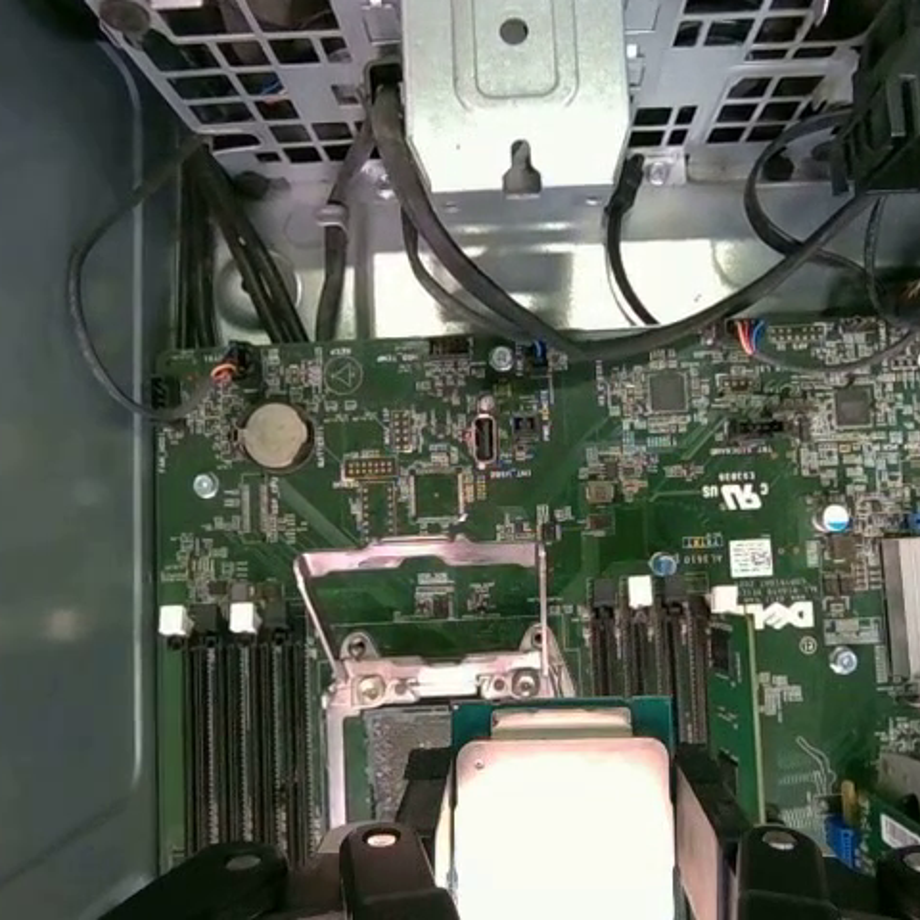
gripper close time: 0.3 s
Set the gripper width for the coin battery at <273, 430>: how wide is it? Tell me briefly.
Roughly 2.3 cm.
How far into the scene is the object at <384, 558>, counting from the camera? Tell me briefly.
Somewhere near 23.4 cm.
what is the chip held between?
the black gripper fingers
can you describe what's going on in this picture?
a black gripper is holding a processor chip over an opened computer with a green dell motherboard. the metal frame around the socket is flipped open, and there are memory slots on both sides. black cables run along the top of the board beneath a vented metal panel.
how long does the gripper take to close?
0.3 s
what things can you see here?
a motherboard, a cpu, gripper fingers, memory slots, a coin battery, black cables and a metal case.
